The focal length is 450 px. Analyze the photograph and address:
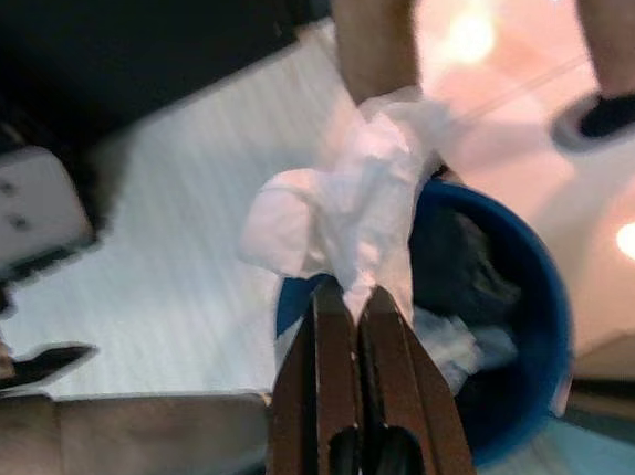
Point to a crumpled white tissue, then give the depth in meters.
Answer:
[345,217], 0.112 meters

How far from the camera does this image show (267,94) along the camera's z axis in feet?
3.007

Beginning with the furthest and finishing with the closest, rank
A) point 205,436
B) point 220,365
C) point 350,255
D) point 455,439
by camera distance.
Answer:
1. point 220,365
2. point 205,436
3. point 350,255
4. point 455,439

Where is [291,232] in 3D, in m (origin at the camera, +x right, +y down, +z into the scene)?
(-0.007, -0.001, 0.122)

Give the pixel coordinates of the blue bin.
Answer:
(530,342)

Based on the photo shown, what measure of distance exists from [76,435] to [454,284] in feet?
1.329

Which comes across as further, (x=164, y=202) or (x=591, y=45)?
(x=164, y=202)

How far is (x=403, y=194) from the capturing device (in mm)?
105

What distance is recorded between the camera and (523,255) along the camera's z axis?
1.532 ft

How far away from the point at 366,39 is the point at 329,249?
1.315 ft

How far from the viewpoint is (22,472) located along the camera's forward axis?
6.49 inches

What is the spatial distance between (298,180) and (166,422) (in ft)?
0.525

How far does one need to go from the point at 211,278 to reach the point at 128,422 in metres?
0.638

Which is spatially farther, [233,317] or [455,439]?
[233,317]

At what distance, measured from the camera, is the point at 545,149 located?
776mm

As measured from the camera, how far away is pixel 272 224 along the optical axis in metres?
0.127

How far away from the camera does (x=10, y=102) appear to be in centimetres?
79.8

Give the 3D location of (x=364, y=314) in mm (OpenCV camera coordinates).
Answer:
(9, 15, 88)

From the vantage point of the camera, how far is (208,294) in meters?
0.825
